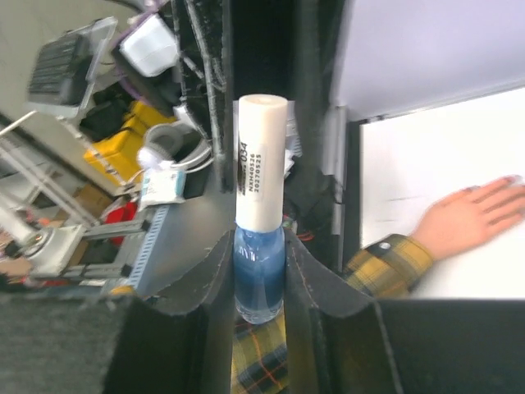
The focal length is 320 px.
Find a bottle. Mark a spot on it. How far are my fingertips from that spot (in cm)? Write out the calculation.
Where the fingertips would meet: pixel (260, 238), depth ~ 14.9 cm
Bottle: pixel (259, 256), depth ~ 11.6 cm
Ahead = object depth - fingertip depth = 11.6 - 14.9 = -3.3 cm
Right of the fingertips ~ 0.0 cm
Down from the fingertips ~ 0.2 cm
Straight-line distance = sqrt(ahead**2 + right**2 + down**2) = sqrt((-3.3)**2 + 0.0**2 + 0.2**2) = 3.3 cm
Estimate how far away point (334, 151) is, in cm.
68.1
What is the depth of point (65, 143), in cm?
240.8
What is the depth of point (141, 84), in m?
0.463
